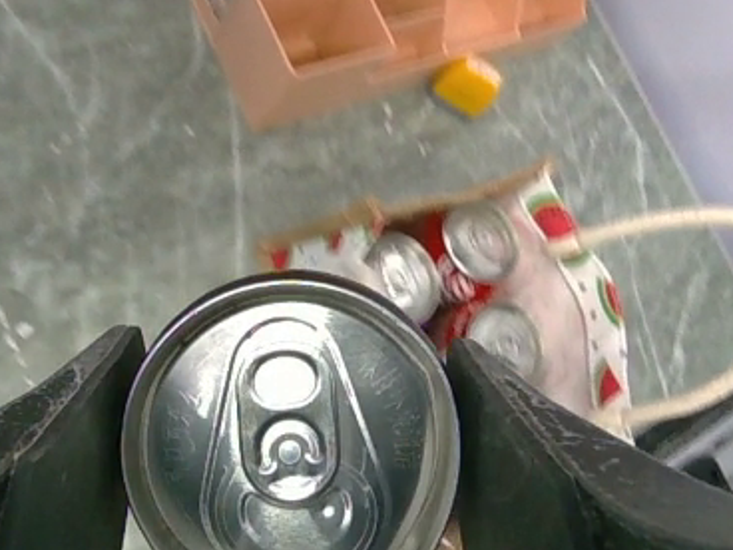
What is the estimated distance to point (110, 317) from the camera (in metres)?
0.484

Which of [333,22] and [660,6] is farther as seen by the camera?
[660,6]

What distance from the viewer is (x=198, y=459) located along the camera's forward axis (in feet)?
0.401

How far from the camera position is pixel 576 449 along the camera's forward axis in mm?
92

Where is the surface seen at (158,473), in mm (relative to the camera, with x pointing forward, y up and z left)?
(123, -31, 33)

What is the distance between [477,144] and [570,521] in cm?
59.1

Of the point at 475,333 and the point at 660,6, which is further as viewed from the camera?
the point at 660,6

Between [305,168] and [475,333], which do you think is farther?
[305,168]

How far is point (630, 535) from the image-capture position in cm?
6.5

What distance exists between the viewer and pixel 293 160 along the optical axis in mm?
570

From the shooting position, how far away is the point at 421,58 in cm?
62.3

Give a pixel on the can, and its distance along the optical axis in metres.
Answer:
(289, 453), 0.121 metres

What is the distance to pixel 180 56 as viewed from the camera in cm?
55.1

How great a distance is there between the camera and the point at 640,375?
0.662 meters

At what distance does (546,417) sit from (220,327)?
52mm

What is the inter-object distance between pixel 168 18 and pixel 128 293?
209mm

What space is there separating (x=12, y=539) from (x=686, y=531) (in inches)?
2.38

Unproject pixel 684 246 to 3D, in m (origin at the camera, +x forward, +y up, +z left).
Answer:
(0.725, 0.027, -0.285)
